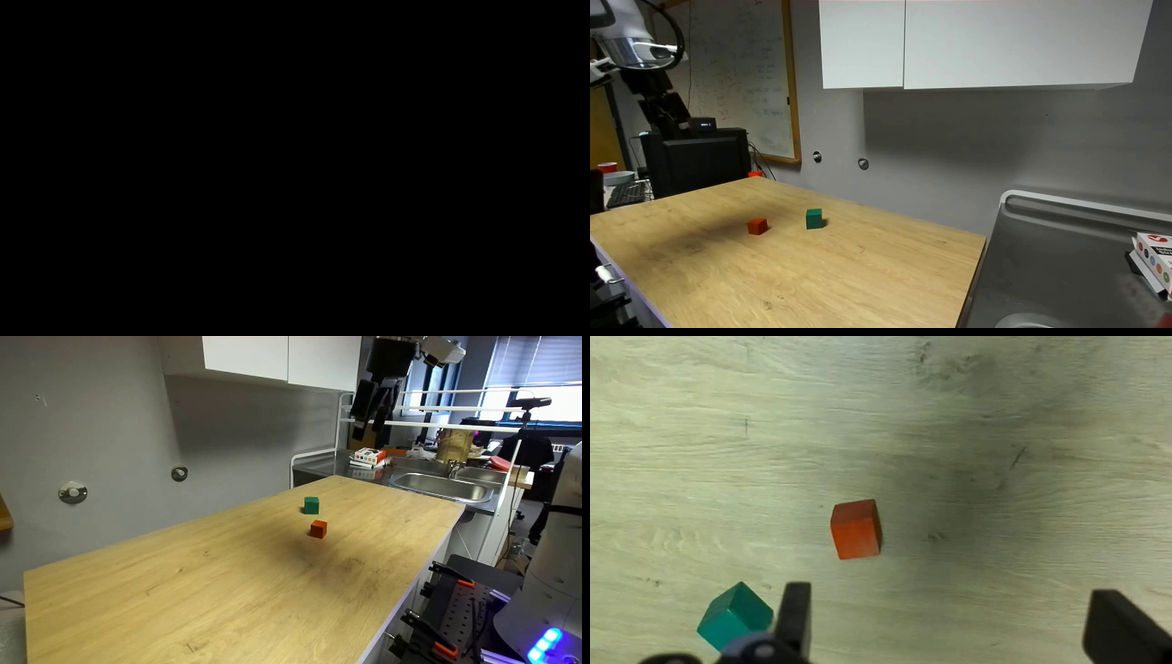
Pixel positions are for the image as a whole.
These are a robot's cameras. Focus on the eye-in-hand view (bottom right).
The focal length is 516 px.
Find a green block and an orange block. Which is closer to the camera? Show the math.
Green block: pixel (735, 614), depth ≈ 53.2 cm
Orange block: pixel (856, 531), depth ≈ 47.2 cm
Depths: 47.2 < 53.2
Answer: orange block
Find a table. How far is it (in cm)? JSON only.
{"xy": [634, 443], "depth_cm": 48.2}
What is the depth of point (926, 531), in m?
0.50
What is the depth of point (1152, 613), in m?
0.52
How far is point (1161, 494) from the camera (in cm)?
45.5
